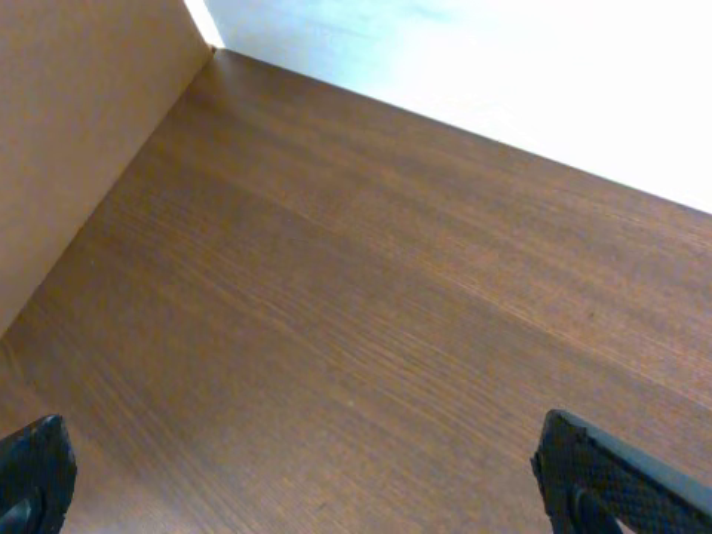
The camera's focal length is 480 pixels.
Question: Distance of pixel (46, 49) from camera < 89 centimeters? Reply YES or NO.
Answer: YES

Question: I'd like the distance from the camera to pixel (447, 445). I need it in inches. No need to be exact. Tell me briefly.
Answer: Looking through the camera, pixel (447, 445) is about 15 inches away.

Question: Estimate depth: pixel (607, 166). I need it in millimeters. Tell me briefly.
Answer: The depth of pixel (607, 166) is 435 millimeters.

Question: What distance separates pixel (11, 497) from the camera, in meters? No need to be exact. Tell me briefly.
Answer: The z-distance from the camera to pixel (11, 497) is 0.07 meters.

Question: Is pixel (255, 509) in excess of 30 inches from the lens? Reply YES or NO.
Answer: NO

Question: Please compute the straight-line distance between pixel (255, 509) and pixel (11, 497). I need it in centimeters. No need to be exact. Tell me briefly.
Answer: The straight-line distance between pixel (255, 509) and pixel (11, 497) is 35 centimeters.

